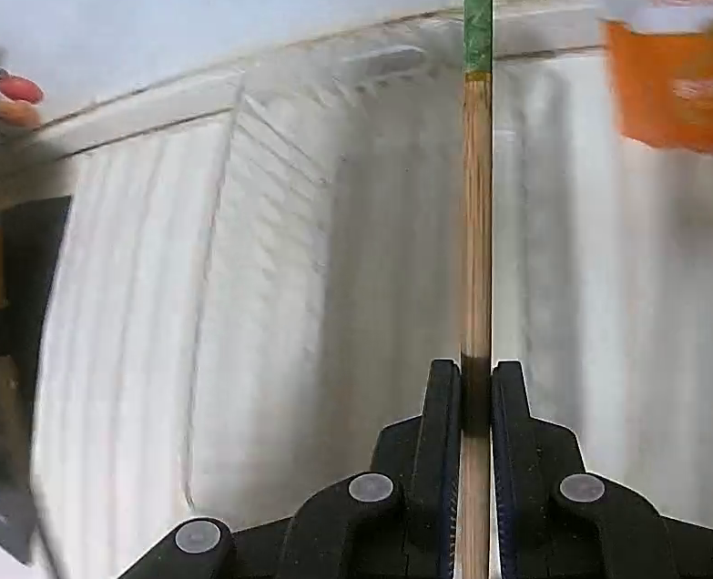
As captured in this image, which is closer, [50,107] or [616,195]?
[616,195]

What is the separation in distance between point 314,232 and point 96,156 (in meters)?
0.315

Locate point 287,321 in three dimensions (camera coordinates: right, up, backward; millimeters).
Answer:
(-48, -22, -386)

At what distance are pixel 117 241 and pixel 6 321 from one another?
0.616 feet

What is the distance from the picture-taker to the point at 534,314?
309 mm

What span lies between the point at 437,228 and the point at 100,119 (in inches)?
14.53

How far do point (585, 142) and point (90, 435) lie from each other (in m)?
0.465

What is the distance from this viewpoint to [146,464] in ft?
1.373

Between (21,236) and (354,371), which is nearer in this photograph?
(354,371)

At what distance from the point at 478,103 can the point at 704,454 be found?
238mm

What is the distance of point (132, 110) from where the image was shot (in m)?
0.482

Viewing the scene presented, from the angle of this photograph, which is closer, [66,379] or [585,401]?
[585,401]

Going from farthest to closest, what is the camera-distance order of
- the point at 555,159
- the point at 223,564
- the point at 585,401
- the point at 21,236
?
the point at 21,236
the point at 555,159
the point at 585,401
the point at 223,564

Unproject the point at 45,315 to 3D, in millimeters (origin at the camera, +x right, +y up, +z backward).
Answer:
(-327, -34, -524)

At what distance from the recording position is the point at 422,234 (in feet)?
1.160

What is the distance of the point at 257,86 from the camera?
426 mm

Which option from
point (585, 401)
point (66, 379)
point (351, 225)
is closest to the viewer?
point (585, 401)

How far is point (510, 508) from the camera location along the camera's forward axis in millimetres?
82

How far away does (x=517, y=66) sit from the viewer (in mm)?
350

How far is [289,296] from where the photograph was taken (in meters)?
0.391

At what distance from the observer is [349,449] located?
343mm

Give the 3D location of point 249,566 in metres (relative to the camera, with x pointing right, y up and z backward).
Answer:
(-0.017, -0.041, -0.076)

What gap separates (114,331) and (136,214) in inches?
4.23
